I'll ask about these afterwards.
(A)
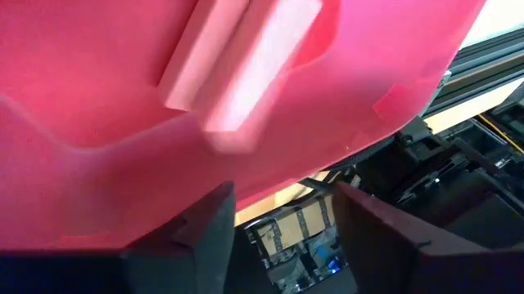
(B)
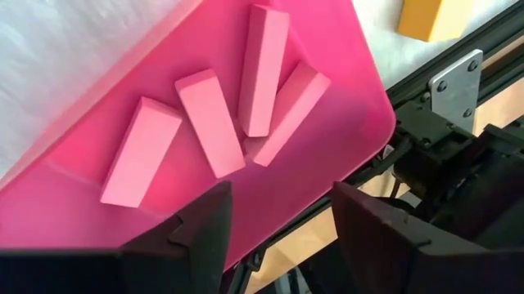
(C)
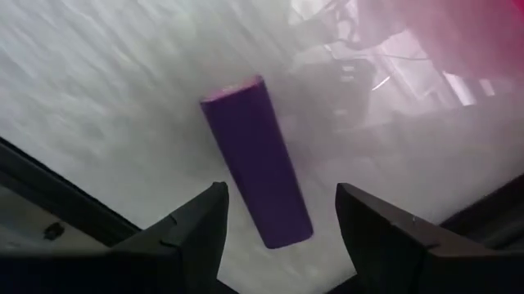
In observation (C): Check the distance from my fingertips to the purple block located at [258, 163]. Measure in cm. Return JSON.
{"value_cm": 1.6}
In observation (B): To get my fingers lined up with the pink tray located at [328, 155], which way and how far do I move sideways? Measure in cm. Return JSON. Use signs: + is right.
{"right_cm": 3.5}
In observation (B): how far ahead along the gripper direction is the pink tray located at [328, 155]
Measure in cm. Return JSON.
{"value_cm": 7.3}
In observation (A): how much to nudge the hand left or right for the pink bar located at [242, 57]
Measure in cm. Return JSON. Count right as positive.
{"right_cm": -2.0}
